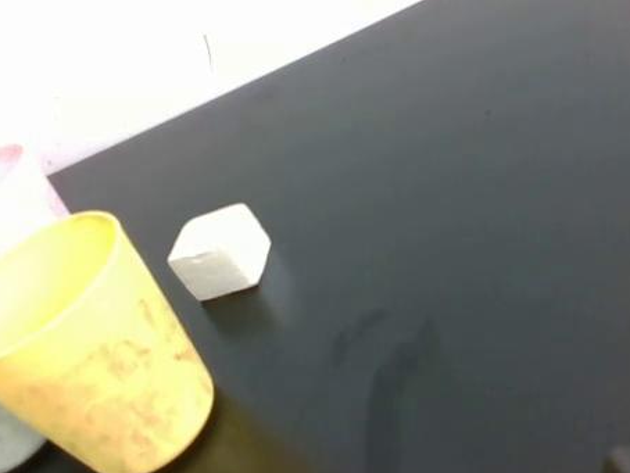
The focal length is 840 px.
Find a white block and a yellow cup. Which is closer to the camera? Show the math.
White block: pixel (219, 251), depth ≈ 31.8 cm
Yellow cup: pixel (65, 330), depth ≈ 23.1 cm
Depths: 23.1 < 31.8
Closer to the camera: yellow cup
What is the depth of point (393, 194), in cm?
33.0
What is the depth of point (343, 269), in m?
0.311
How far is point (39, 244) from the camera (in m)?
0.287
